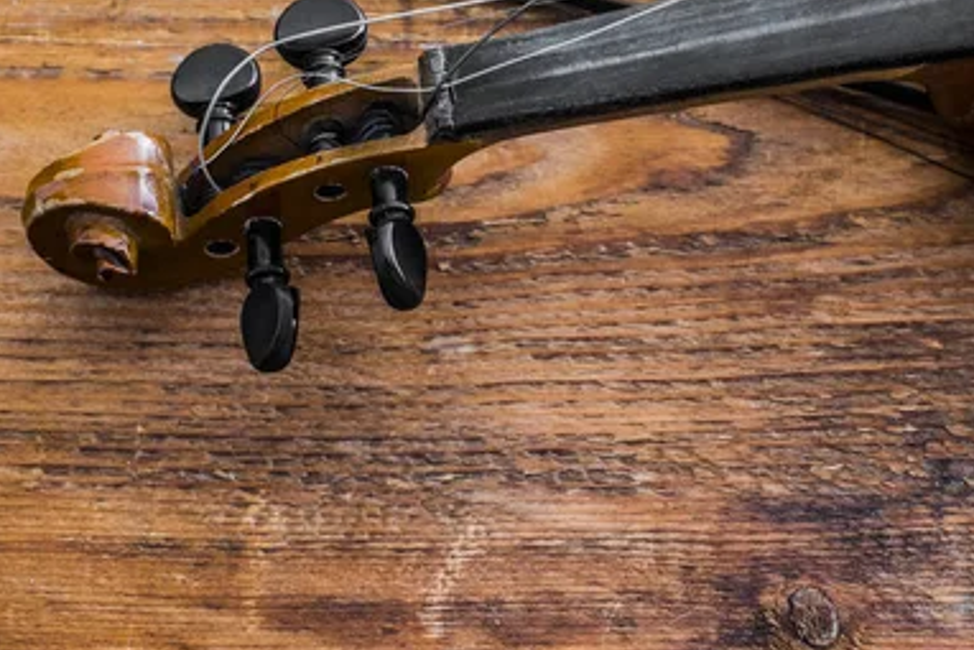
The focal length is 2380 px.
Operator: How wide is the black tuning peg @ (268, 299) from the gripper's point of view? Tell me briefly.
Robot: Just about 1.3 cm.
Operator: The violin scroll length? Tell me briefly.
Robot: Around 10.5 cm, longest side.
